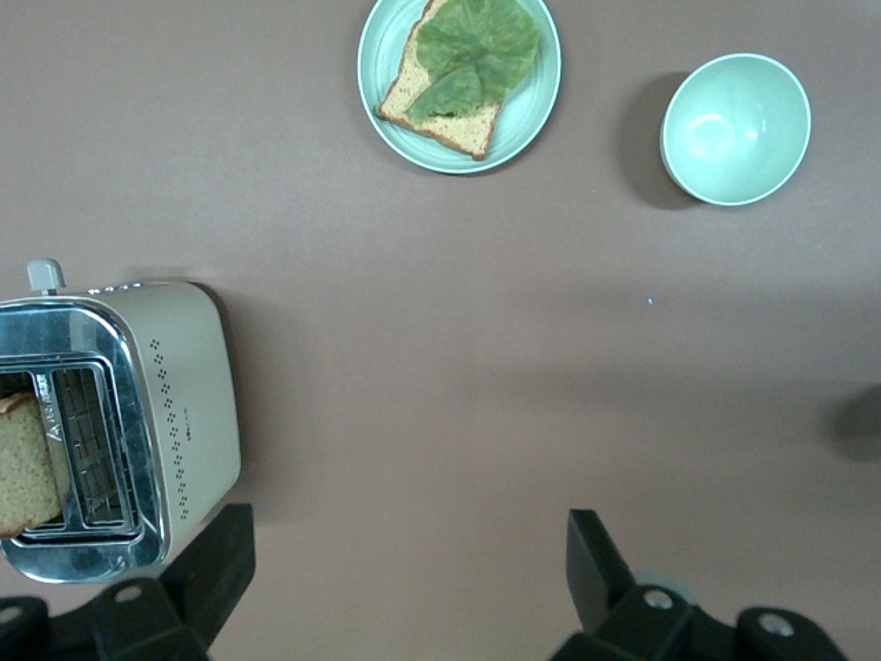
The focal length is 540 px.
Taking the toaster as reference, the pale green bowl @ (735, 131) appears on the right side in the photo.
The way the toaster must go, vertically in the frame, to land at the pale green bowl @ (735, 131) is up.
